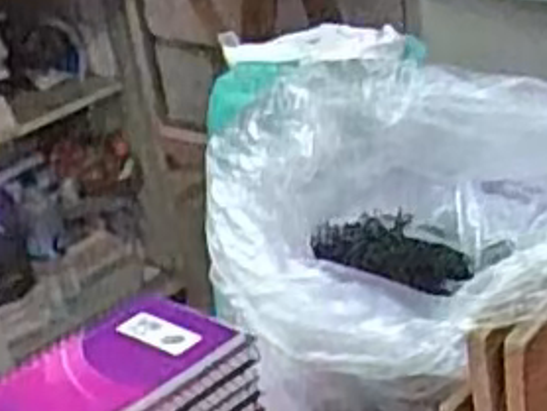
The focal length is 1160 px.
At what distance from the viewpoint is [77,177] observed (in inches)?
83.71

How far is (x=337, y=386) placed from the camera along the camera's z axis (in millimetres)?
684

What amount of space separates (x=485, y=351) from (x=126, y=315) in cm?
20.2

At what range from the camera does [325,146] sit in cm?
77.4

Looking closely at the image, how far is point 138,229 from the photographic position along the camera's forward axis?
222.2 cm

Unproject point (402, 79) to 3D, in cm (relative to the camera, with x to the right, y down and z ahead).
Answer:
(8.3, -8.1, 74.2)

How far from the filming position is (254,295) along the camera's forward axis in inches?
26.04

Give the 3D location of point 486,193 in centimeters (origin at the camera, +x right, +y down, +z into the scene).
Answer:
(13.8, -0.8, 74.1)

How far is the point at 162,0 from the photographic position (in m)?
2.569

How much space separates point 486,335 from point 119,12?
57.29 inches

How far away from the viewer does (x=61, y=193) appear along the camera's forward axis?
211.3 centimetres

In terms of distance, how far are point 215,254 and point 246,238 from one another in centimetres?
3.2

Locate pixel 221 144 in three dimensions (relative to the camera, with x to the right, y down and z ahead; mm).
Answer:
(-32, -38, 735)

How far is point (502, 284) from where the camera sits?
594 mm

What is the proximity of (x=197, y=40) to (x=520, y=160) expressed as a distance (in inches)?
79.32

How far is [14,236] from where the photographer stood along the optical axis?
2.101 meters
